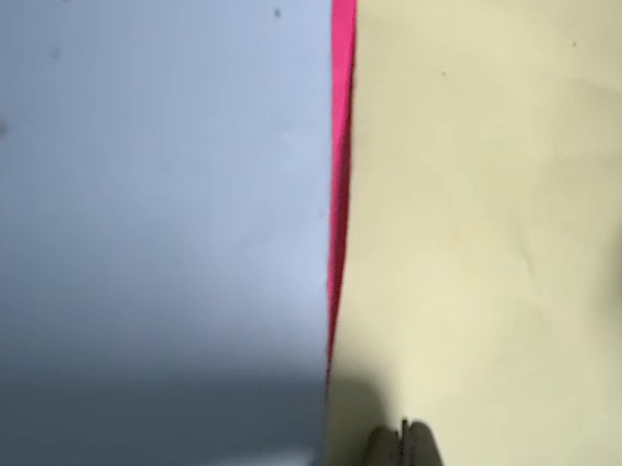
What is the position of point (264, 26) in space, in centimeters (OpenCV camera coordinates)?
(-0.6, -2.9, 7.4)

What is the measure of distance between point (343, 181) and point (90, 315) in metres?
0.040

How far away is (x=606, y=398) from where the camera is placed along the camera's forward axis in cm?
14.2

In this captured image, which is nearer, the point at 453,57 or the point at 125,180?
the point at 125,180

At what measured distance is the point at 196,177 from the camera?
7.4 cm

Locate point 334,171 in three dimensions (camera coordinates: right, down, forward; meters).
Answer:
(0.004, -0.010, 0.086)

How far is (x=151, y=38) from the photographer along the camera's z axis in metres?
0.067

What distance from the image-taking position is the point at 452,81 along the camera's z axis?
9.6 cm

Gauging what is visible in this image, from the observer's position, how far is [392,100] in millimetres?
90

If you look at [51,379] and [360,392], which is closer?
[51,379]

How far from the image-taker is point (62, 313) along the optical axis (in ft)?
0.225

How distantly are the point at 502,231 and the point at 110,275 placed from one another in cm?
7.7

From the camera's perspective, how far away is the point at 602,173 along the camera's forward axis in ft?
0.430

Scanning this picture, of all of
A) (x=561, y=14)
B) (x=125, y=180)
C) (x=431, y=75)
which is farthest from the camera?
(x=561, y=14)

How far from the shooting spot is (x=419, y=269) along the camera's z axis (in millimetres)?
100

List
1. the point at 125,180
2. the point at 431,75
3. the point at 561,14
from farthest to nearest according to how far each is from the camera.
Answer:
the point at 561,14
the point at 431,75
the point at 125,180

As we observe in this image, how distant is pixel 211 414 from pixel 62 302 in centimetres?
2.6

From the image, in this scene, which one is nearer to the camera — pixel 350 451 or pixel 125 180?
pixel 125 180

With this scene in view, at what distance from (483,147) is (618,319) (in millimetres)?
78

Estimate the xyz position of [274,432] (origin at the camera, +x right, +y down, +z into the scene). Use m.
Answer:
(-0.005, 0.028, 0.088)

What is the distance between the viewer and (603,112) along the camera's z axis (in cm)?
12.9

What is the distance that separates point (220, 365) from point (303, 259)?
0.060 feet

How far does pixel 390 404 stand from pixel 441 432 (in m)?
0.017
